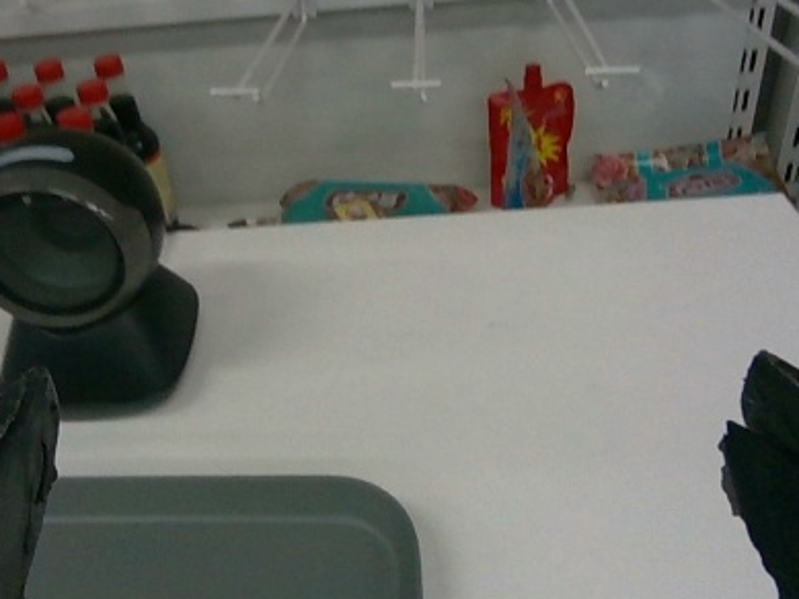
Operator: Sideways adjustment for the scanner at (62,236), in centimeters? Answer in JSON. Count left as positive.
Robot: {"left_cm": 13}
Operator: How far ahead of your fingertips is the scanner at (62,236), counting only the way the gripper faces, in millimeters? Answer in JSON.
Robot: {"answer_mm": 243}
